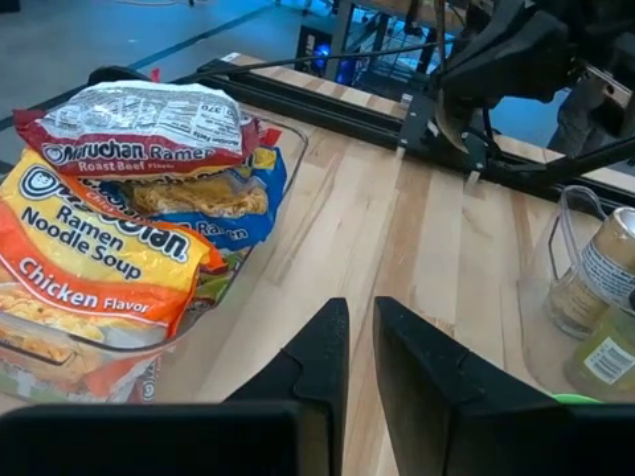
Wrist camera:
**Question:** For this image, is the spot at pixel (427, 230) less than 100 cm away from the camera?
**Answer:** Yes.

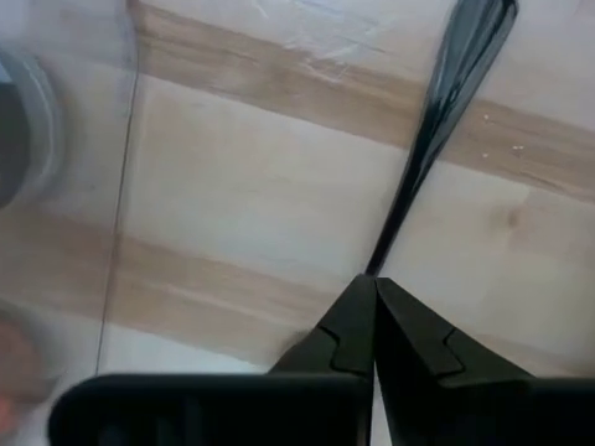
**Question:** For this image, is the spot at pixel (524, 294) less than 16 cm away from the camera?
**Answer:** Yes.

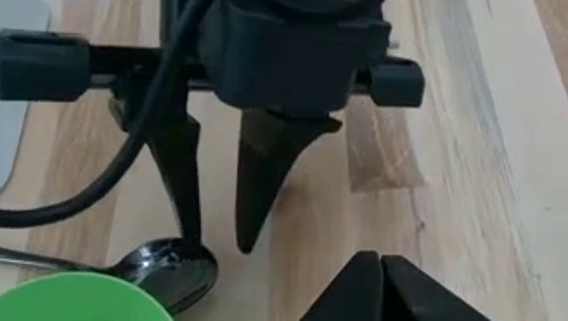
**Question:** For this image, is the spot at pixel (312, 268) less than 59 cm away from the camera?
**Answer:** Yes.

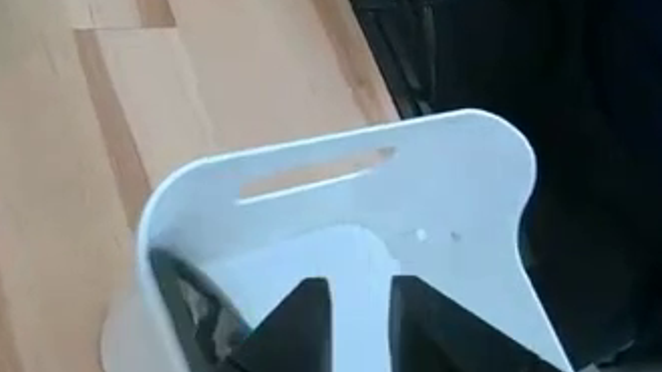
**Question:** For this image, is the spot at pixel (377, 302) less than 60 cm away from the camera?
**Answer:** Yes.

